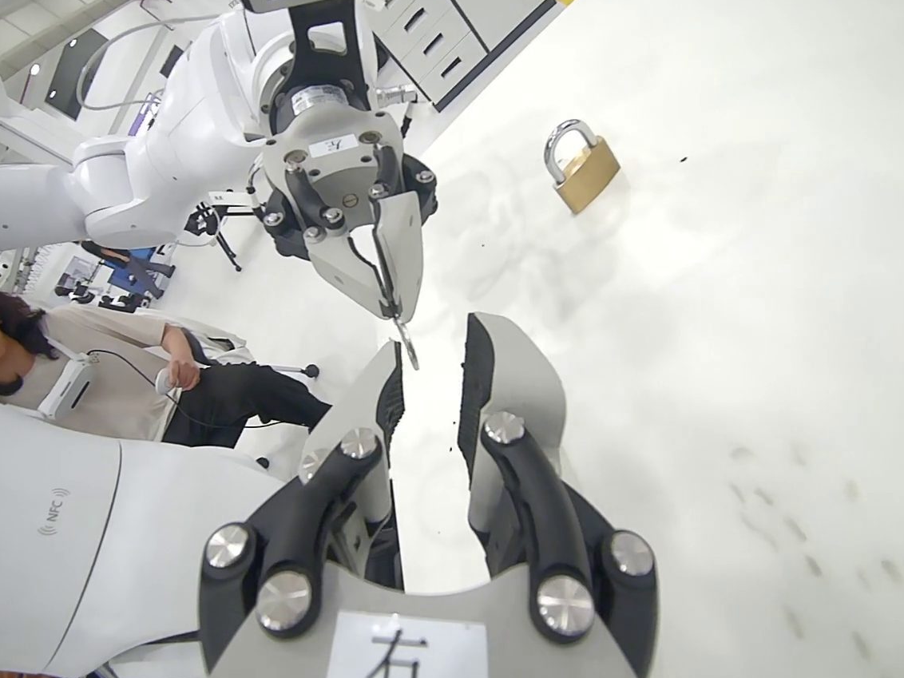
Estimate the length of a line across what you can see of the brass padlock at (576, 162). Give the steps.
True span: about 4.2 cm
Opposite edges: (554, 180), (605, 141)
Span in pixels = sqrt((605 - 554)^2 + (180 - 141)^2) = 64 px
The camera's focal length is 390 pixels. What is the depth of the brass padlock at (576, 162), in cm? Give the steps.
Depth = focal length * true span / span in pixels = 390 * 4.2 / 64 = 25.6 cm
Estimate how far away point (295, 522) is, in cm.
7.0
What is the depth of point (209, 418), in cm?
102.7
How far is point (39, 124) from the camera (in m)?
3.287
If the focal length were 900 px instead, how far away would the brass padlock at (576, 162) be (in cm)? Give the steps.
Depth = focal length * true span / span in pixels = 900 * 4.2 / 64 = 59.1 cm
